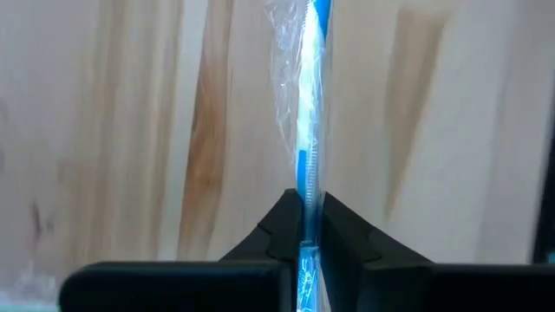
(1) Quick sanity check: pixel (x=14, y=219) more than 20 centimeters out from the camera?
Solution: No.
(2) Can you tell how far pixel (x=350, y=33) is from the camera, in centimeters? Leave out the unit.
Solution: 13.8
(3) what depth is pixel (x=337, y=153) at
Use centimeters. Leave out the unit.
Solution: 14.0
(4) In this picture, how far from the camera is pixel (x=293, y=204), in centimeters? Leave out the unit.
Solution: 9.1
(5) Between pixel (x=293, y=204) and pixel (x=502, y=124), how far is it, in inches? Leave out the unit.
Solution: 6.5
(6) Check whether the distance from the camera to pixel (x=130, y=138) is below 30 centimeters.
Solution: Yes.
